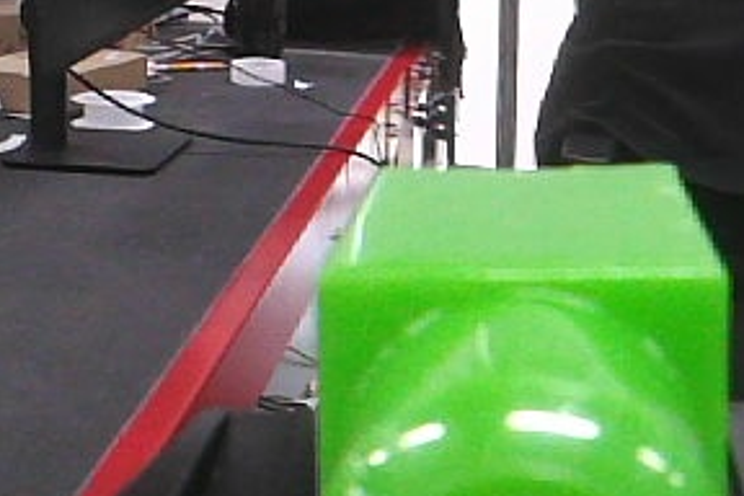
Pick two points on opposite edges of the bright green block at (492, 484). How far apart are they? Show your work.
Real span ≈ 2.7 cm
Endpoints: (324, 484), (724, 484)
Span in the image = 724 − 324 = 400 px
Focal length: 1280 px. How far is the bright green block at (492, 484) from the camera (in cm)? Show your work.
Depth = focal length × real span ÷ span in the image = 1280 × 2.7 ÷ 400 = 8.6 cm
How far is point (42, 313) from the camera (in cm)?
103.0
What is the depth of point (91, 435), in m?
0.830
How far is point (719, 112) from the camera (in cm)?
204.1
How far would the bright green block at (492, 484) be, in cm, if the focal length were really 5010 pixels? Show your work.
Depth = focal length × real span ÷ span in the image = 5010 × 2.7 ÷ 400 = 33.8 cm
